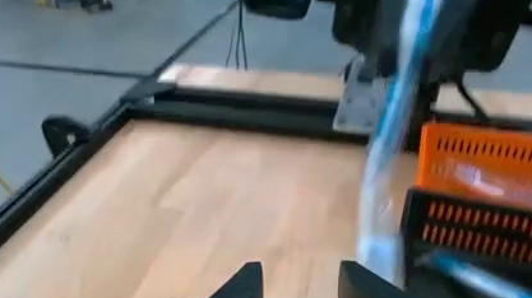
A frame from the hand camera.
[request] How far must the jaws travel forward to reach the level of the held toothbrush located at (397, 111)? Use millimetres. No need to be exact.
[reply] Approximately 42 mm
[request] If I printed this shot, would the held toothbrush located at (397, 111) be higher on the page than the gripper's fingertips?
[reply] Yes
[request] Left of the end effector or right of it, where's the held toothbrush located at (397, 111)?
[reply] Right
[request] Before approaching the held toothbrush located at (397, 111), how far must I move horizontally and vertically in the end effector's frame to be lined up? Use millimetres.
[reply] 35 mm right / 38 mm up
